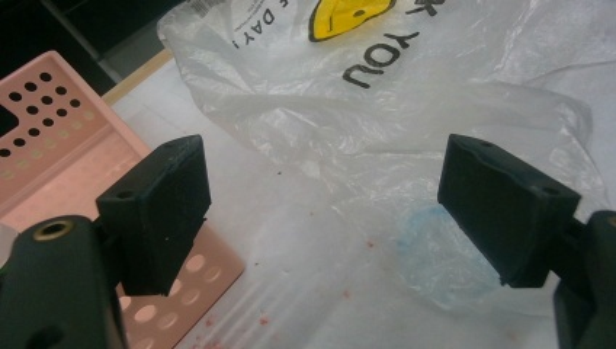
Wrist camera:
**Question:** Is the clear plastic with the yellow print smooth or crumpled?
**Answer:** It is crumpled and wrinkled.

**Question:** Is the spot at pixel x=0, y=119 less than 100 inches away from where the picture was taken? Yes or no?
**Answer:** Yes.

**Question:** At what distance from the camera does the spot at pixel x=246, y=332 appear?
**Answer:** About 6.4 inches.

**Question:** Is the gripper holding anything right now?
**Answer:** No, the gripper's jaws are apart with nothing held between them.

**Question:** Is the camera closer to the spot at pixel x=596, y=127 than to the spot located at x=378, y=109? Yes or no?
**Answer:** Yes.

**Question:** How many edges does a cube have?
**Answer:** A cube has 12 edges.

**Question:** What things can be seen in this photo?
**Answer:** There is a pink plastic basket with holes, a crumpled clear plastic bag with yellow and black print, a white surface with small reddish crumbs, and the dark jaws of a gripper.

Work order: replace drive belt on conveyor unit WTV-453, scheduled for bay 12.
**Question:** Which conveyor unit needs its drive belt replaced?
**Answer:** The conveyor unit that needs a new drive belt is WTV-453.

